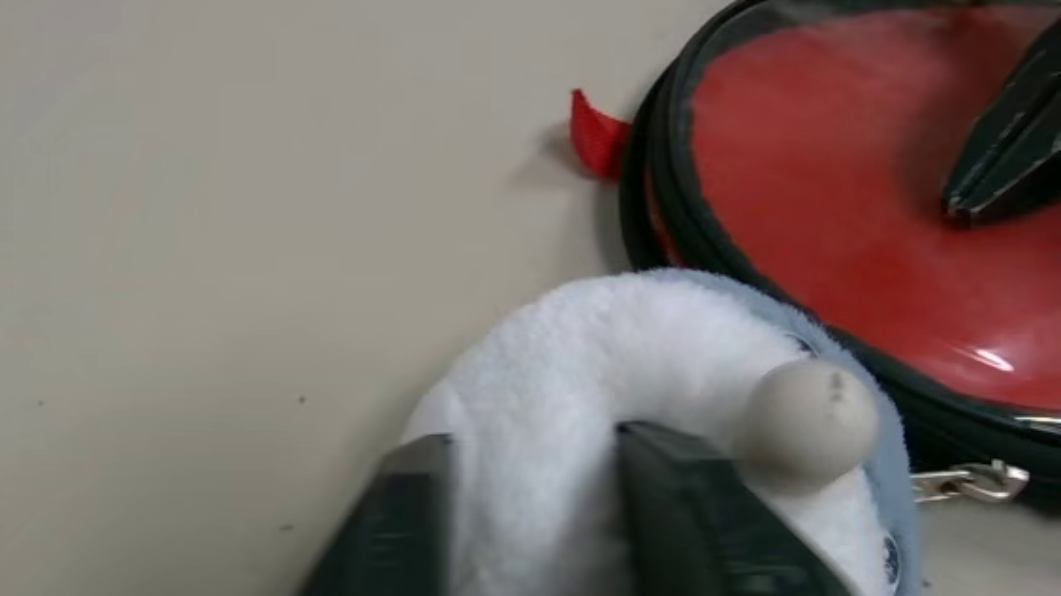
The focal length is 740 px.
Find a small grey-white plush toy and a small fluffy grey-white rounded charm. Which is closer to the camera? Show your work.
Small grey-white plush toy: pixel (687, 350), depth ≈ 10.1 cm
Small fluffy grey-white rounded charm: pixel (807, 429), depth ≈ 7.9 cm
Compare the depths: 7.9 < 10.1
Closer: small fluffy grey-white rounded charm
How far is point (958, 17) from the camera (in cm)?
19.7
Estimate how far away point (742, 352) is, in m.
0.099
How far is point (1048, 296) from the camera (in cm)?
14.7
